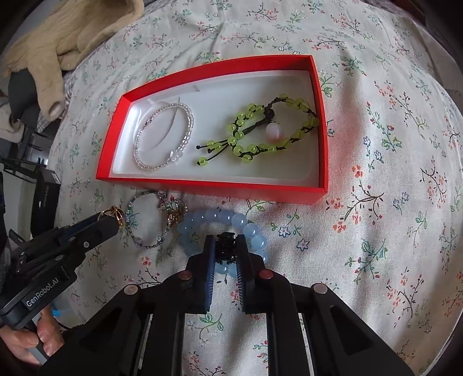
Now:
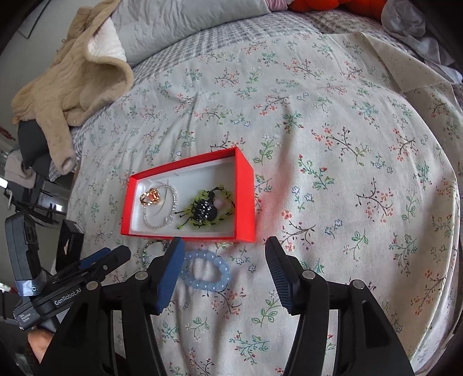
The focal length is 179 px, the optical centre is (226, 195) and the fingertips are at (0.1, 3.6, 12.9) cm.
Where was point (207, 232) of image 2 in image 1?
[256, 178]
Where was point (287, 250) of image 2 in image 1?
[353, 221]
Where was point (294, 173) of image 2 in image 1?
[364, 120]
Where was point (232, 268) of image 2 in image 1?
[270, 243]
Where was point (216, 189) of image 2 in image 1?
[276, 101]
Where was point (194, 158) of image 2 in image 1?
[231, 62]
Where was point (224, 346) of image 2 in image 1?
[245, 354]
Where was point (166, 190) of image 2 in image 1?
[174, 112]
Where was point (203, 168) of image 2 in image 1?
[245, 80]
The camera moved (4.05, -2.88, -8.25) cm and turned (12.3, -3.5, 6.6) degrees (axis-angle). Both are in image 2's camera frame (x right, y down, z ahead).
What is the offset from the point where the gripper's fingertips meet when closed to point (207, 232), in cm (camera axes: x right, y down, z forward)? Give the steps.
Same point in image 1: (256, 178)
Lens distortion: small
With the camera's turn undone = (256, 178) rotated by (-12.3, 3.5, -6.6) degrees = (267, 213)
Parallax in x = 267 - 207 = 60 px
Pixels from centre = 267 - 226 = 41 px
Depth = (focal length * move right - pixels from centre * move ahead) / parallax = (179 * 4.05 - 41 * (-8.25)) / 60 = (724.95 - (-338.25)) / 60 = 1063.2 / 60 = 17.7 cm
Right of the camera = (x - centre x) * depth / focal length = (207 - 226) * 17.7 / 179 = -1.9 cm
Down from the camera = (y - centre y) * depth / focal length = (232 - 195) * 17.7 / 179 = 3.7 cm
From the fingertips = (right, down, depth) - fingertips = (-1.9, 3.7, 17.7) - (0.1, 3.6, 12.9) = (-2.0, 0.1, 4.8) cm
Is that point where the fingertips would close? no
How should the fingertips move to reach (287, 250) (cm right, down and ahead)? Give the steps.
Same point in image 1: (353, 221)
Lens distortion: too large to triangulate
Depth: about 18.2 cm
Right of the camera: about 6.7 cm
Down from the camera: about 5.9 cm
From the fingertips = (right, down, depth) - fingertips = (6.7, 5.9, 18.2) - (0.1, 3.6, 12.9) = (6.6, 2.3, 5.3) cm
Is that point where the fingertips would close? no
